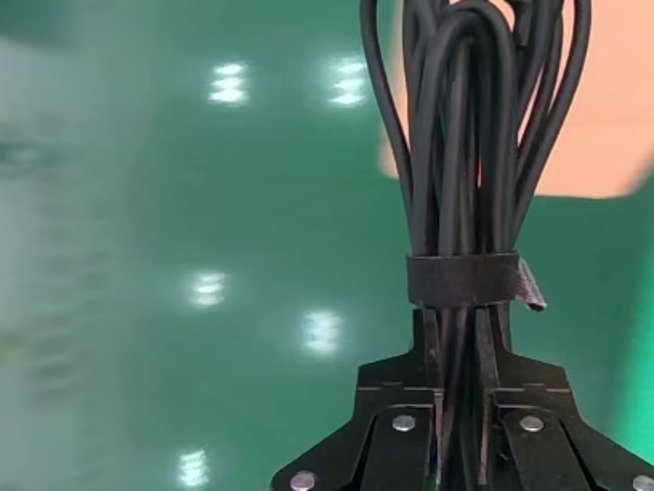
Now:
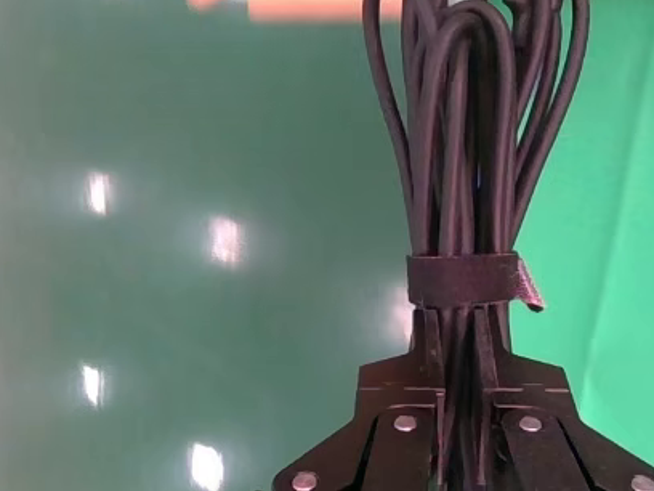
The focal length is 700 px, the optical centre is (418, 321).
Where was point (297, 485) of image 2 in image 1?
on the gripper
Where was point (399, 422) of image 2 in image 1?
on the gripper
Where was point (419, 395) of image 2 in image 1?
on the gripper
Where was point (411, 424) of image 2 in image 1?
on the gripper
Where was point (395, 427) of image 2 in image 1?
on the gripper
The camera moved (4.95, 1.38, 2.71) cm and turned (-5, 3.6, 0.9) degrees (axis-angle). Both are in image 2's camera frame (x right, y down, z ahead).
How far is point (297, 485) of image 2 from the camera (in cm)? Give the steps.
Same point in image 1: it moves with the camera, so can't triangulate
Estimated depth ≈ 11.0 cm
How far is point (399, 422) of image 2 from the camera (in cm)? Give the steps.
Same point in image 1: it moves with the camera, so can't triangulate
Estimated depth ≈ 12.5 cm
